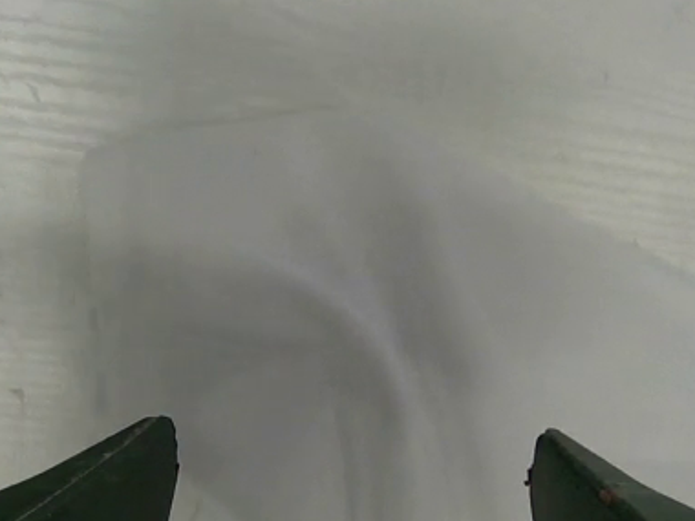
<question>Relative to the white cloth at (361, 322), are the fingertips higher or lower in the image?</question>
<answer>In the image, the fingertips appear lower than the white cloth at (361, 322).</answer>
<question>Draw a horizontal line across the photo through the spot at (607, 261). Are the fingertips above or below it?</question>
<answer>In the photo, the fingertips are below the spot at (607, 261).</answer>
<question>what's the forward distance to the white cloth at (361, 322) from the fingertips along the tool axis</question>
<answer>About 47 mm, forward only.</answer>
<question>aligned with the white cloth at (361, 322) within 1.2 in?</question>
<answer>yes</answer>
